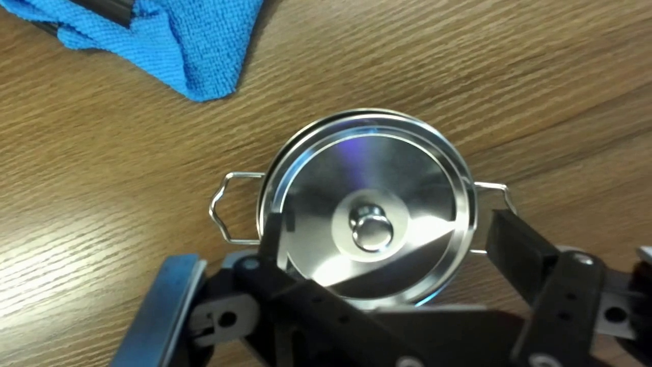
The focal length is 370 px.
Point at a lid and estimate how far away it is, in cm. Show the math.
Position in the image: (370, 189)
Edge pixels: (277, 156), (466, 253)
Span in pixels = √((466 − 277)² + (253 − 156)²) = 212 px
Physical span ≈ 10.0 cm
Depth = focal length × physical span / span in pixels = 370 × 10.0 / 212 = 17.5 cm
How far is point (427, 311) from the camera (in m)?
0.094
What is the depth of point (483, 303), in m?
0.211
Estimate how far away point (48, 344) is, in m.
0.219
